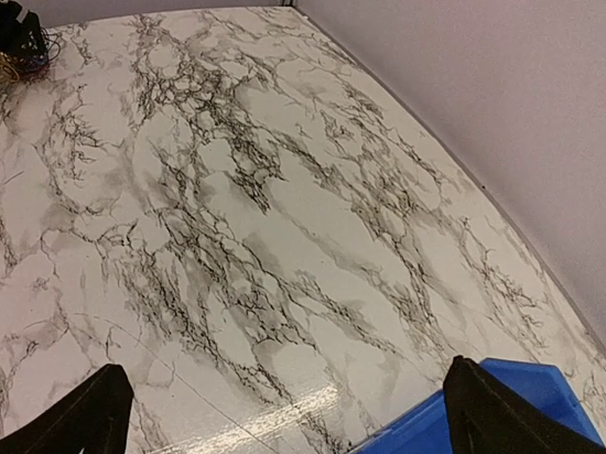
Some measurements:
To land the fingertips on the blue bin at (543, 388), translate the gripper 18.8 cm to the right, 13.0 cm down and 6.5 cm forward.
